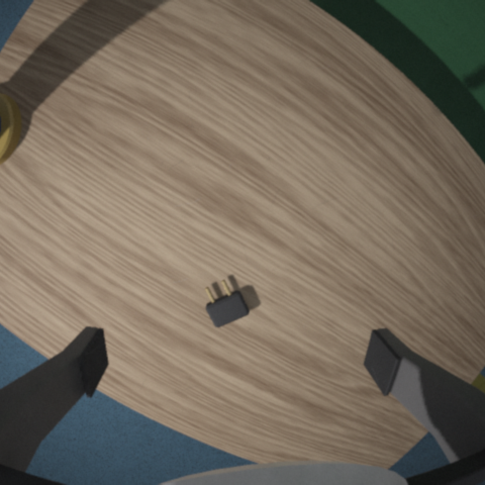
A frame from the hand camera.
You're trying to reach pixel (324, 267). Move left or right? right
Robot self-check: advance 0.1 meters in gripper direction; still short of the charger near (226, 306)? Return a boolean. true
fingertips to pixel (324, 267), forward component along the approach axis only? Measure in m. 0.219
